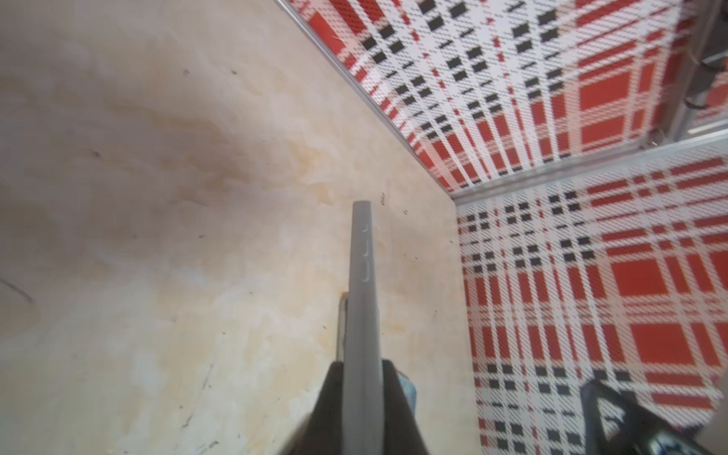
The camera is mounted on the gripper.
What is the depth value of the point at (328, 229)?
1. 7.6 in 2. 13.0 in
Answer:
2. 13.0 in
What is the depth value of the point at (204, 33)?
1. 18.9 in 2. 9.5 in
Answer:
2. 9.5 in
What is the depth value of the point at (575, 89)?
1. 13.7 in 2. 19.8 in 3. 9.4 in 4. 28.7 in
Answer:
2. 19.8 in
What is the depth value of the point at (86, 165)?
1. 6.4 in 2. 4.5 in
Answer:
1. 6.4 in
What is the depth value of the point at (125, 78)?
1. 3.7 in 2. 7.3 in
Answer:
2. 7.3 in
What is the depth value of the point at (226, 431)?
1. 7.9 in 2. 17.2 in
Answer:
1. 7.9 in
